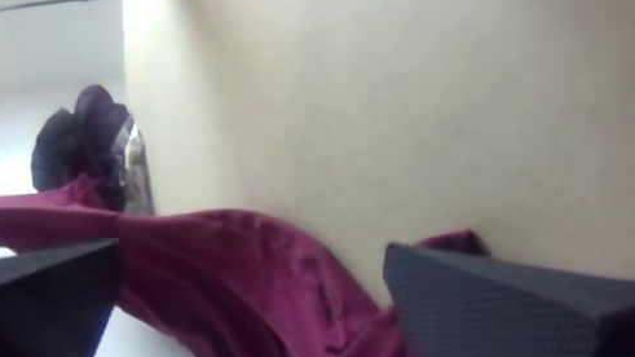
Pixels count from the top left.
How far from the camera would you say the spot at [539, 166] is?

The camera is 14.2 cm from the spot at [539, 166].

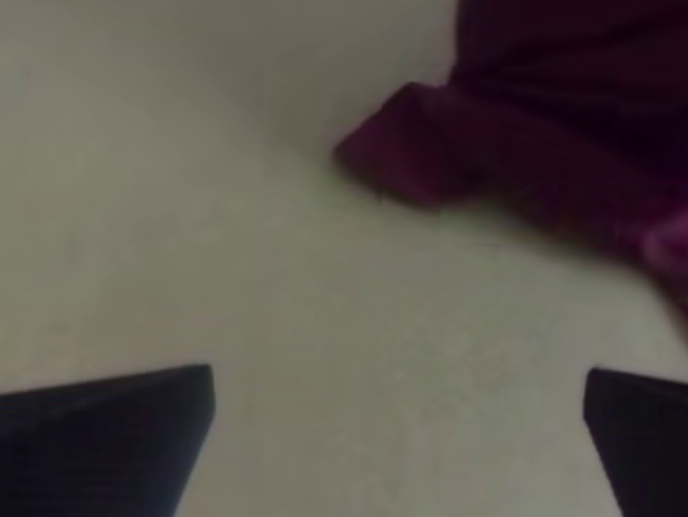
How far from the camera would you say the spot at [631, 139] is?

The camera is 23.4 cm from the spot at [631, 139].

